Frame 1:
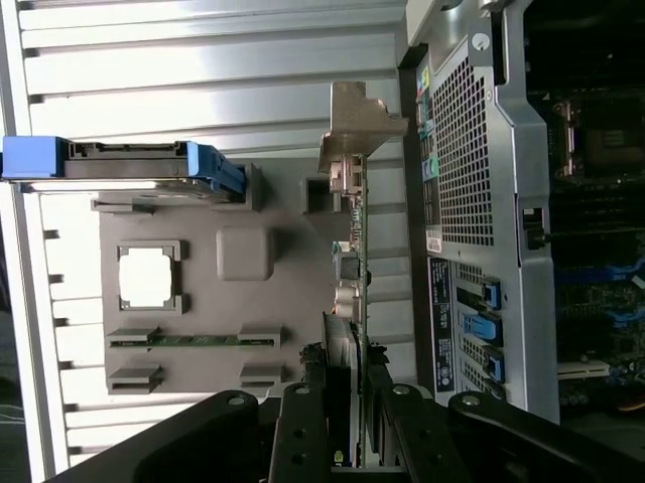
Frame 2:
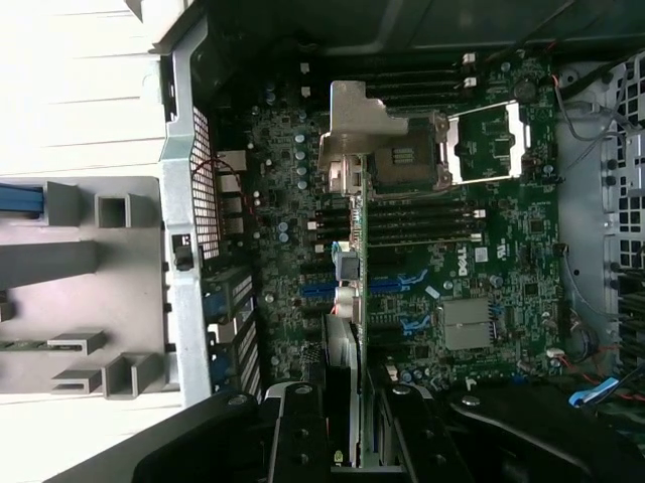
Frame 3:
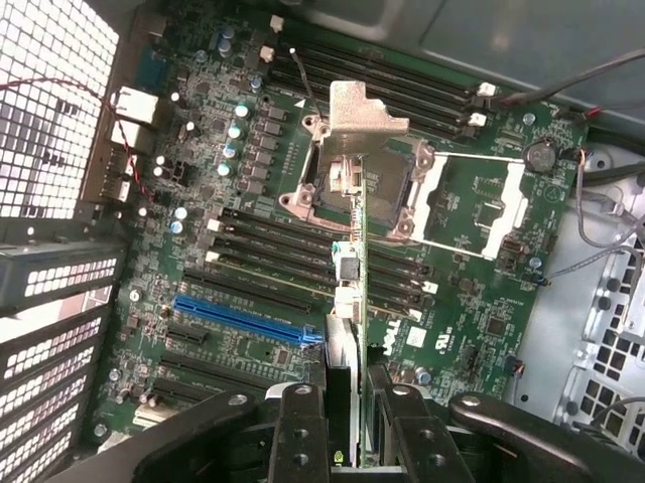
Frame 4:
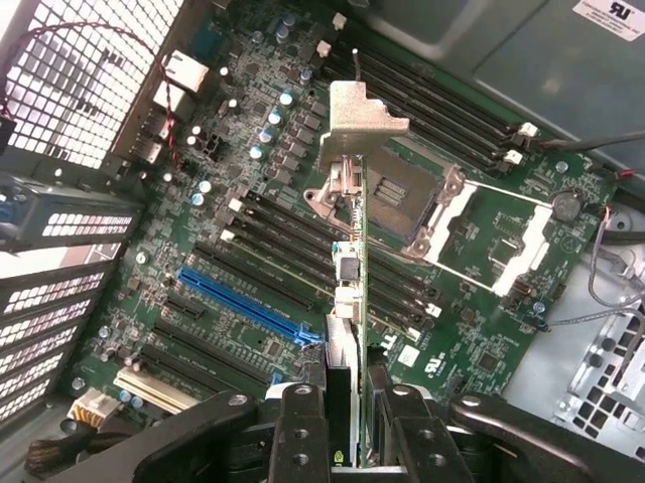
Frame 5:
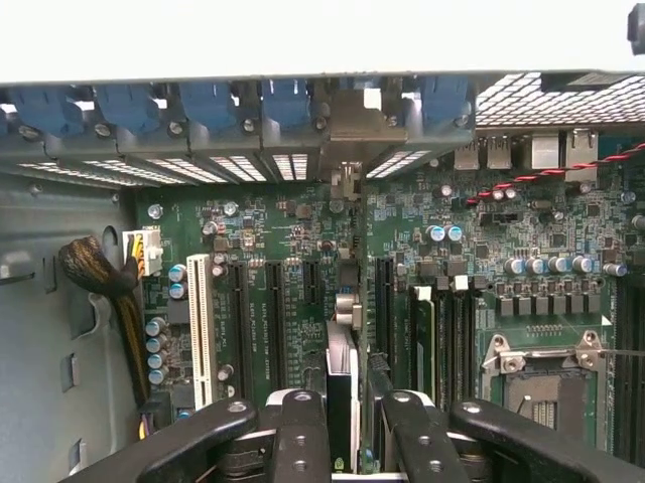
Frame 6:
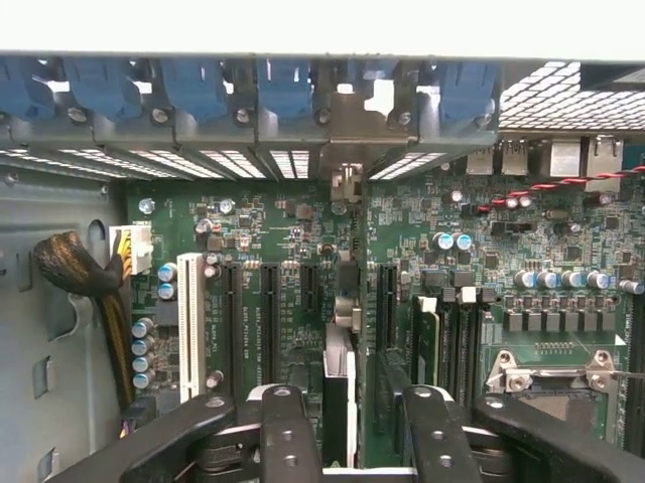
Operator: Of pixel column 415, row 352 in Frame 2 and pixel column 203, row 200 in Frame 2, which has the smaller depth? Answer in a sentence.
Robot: Checking pixel column 415, row 352 in Frame 2 against pixel column 203, row 200 in Frame 2, the one with less depth is pixel column 203, row 200 in Frame 2.
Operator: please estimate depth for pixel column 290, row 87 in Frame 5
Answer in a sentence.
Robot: Pixel column 290, row 87 in Frame 5 is at a depth of 9.8 cm.
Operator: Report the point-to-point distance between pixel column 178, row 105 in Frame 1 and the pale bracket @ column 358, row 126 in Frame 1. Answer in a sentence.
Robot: The vector from pixel column 178, row 105 in Frame 1 to the pale bracket @ column 358, row 126 in Frame 1 has a length of 28.0 cm.
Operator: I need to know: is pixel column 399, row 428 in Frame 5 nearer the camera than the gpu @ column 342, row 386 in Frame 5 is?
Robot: Yes
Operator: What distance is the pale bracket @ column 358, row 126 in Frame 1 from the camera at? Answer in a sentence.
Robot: The pale bracket @ column 358, row 126 in Frame 1 has a depth from the camera of 12.3 cm.
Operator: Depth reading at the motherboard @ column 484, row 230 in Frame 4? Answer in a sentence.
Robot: The motherboard @ column 484, row 230 in Frame 4 sits 27.9 cm from the camera.
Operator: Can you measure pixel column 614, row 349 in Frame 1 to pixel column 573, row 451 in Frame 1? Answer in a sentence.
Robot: A string stretched from pixel column 614, row 349 in Frame 1 to pixel column 573, row 451 in Frame 1 would measure 34.1 cm.
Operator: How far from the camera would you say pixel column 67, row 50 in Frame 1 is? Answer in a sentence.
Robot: The camera sees pixel column 67, row 50 in Frame 1 at a depth of 34.8 cm.
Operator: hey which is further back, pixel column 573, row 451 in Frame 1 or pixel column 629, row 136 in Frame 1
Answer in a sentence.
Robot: Between pixel column 573, row 451 in Frame 1 and pixel column 629, row 136 in Frame 1, the greater distance from the camera belongs to pixel column 629, row 136 in Frame 1.
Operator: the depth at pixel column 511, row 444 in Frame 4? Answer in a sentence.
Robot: Seen from the camera, pixel column 511, row 444 in Frame 4 lies at a depth of 8.9 cm.
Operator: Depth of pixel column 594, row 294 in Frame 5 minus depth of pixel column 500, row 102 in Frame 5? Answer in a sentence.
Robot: The front-to-back separation from pixel column 500, row 102 in Frame 5 back to pixel column 594, row 294 in Frame 5 is 7.8 cm.
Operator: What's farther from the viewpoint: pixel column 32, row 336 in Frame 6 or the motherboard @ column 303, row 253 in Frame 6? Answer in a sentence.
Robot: Of pixel column 32, row 336 in Frame 6 and the motherboard @ column 303, row 253 in Frame 6, the one farther from the camera is the motherboard @ column 303, row 253 in Frame 6.
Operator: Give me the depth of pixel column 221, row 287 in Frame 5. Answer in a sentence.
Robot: Pixel column 221, row 287 in Frame 5 is at a depth of 22.3 cm.
